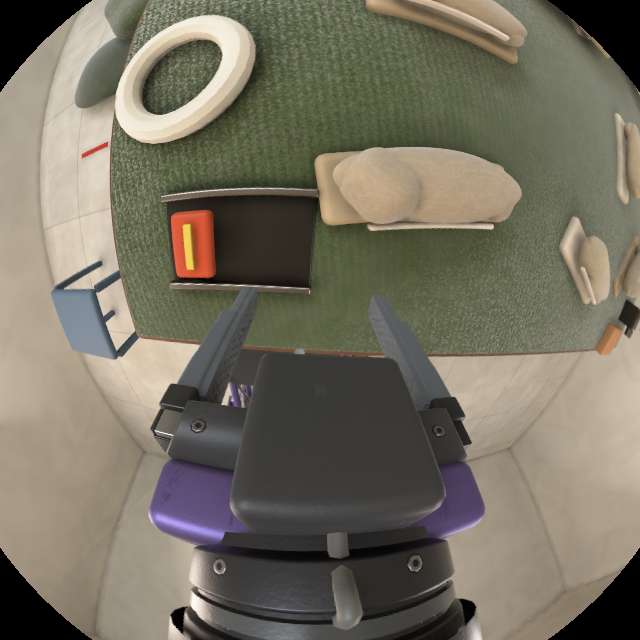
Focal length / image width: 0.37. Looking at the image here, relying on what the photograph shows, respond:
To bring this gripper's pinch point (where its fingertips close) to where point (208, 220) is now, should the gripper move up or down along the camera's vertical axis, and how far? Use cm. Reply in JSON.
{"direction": "up", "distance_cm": 10.7}

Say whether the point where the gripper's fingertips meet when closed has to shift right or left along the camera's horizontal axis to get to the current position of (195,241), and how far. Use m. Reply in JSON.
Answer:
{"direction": "left", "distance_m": 0.152}

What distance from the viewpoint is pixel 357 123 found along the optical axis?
0.223 metres

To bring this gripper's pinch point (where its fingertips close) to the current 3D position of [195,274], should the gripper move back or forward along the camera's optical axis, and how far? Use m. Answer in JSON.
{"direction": "forward", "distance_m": 0.111}

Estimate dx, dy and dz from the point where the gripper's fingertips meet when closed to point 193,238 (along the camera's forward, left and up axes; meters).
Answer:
(0.087, 0.154, 0.088)

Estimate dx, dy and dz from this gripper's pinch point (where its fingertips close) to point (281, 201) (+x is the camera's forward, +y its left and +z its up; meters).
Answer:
(0.106, 0.045, 0.138)

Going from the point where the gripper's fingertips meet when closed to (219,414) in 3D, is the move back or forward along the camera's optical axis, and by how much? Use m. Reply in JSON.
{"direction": "back", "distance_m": 0.110}

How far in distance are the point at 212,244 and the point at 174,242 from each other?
5.4 cm

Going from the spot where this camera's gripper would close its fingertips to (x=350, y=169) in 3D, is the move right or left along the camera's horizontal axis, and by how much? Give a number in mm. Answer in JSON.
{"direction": "right", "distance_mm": 33}

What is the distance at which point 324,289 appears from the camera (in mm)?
340

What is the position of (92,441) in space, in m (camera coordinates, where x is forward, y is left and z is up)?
(1.251, 2.114, -1.129)

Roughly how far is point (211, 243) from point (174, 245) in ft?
0.177

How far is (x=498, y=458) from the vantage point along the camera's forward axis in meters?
2.290

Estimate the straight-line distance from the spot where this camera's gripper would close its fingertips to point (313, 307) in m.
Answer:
0.187

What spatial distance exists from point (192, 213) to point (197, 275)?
3.24 inches

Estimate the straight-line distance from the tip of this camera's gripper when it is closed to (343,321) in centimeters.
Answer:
20.5

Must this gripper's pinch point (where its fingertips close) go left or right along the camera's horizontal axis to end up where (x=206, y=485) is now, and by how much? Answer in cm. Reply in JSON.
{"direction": "left", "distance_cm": 2.1}

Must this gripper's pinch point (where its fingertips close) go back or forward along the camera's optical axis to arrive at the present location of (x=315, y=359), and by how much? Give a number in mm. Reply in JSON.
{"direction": "back", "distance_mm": 119}

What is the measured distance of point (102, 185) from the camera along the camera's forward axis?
0.728m

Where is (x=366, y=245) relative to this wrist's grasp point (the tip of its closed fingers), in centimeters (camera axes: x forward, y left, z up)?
(14.1, -6.8, 8.8)
